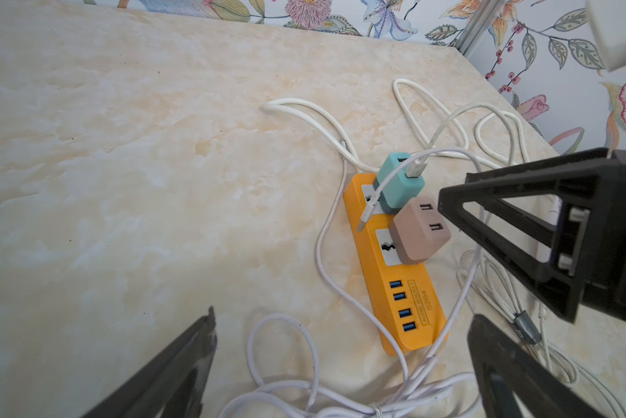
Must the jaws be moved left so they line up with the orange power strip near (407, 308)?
No.
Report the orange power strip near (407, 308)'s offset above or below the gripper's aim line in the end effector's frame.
3.4 in down.
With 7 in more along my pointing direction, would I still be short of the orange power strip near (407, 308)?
No.
